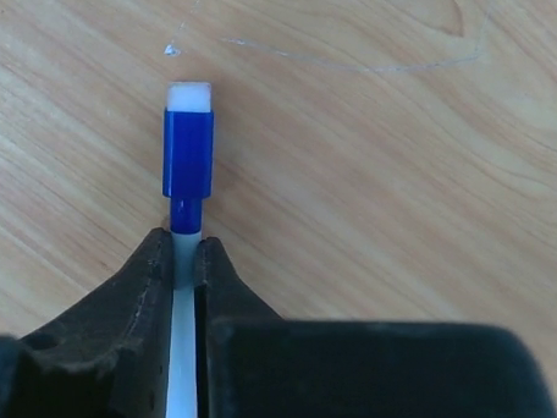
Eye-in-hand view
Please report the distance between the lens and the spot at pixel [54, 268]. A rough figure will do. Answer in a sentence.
The range from the camera to the spot at pixel [54, 268] is 15 centimetres.
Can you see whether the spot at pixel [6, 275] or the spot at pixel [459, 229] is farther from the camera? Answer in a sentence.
Comparing the spot at pixel [6, 275] with the spot at pixel [459, 229], the object at greater depth is the spot at pixel [459, 229].
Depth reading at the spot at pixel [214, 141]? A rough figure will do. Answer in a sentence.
The camera's distance to the spot at pixel [214, 141] comes out to 14 centimetres.
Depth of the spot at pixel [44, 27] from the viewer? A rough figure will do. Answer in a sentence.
The camera's distance to the spot at pixel [44, 27] comes out to 13 centimetres.
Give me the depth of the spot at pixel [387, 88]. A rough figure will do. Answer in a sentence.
Seen from the camera, the spot at pixel [387, 88] lies at a depth of 15 centimetres.
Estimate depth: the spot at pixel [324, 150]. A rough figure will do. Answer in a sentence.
Looking through the camera, the spot at pixel [324, 150] is about 15 centimetres away.
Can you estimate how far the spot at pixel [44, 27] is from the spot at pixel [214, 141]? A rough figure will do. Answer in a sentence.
Measured point to point, the spot at pixel [214, 141] and the spot at pixel [44, 27] are 5 centimetres apart.
